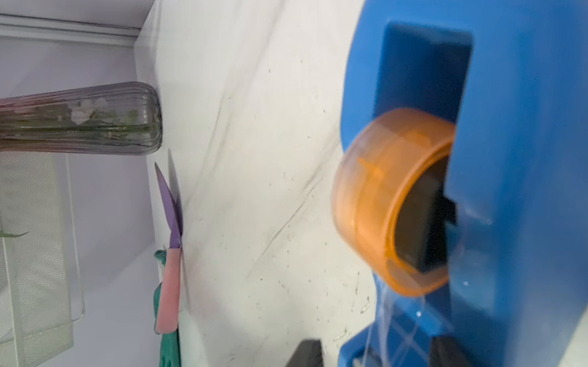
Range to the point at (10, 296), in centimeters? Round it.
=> 61 centimeters.
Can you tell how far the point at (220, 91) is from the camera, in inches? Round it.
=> 13 inches.
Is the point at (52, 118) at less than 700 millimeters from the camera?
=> Yes.
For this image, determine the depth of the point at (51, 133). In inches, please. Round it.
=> 22 inches.
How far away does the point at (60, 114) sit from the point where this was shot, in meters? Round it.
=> 0.55 meters.
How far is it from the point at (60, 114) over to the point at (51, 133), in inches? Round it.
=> 1 inch.
